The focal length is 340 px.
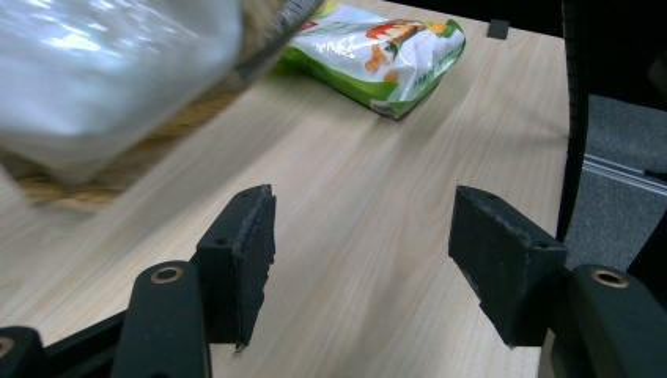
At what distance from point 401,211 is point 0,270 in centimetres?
21.8

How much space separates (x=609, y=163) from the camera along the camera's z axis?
1163mm

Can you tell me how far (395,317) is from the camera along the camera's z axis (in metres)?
0.163

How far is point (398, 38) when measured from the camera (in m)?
0.249

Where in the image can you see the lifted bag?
[101, 71]

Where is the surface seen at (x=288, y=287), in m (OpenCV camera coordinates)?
(-0.023, 0.050, 0.173)

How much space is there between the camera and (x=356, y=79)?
25.4 centimetres

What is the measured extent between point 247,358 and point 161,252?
77 mm

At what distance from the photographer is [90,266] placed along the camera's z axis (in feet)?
0.586

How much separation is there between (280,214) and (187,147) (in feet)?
0.308

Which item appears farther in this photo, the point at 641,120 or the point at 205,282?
the point at 641,120

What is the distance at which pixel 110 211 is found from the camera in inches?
7.99

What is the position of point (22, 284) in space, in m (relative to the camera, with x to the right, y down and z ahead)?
(-0.158, 0.048, 0.172)

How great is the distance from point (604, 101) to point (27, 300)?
5.967 feet

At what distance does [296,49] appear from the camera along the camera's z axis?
0.270 meters

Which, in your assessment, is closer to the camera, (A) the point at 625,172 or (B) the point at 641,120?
(A) the point at 625,172

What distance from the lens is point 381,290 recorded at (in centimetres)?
17.2
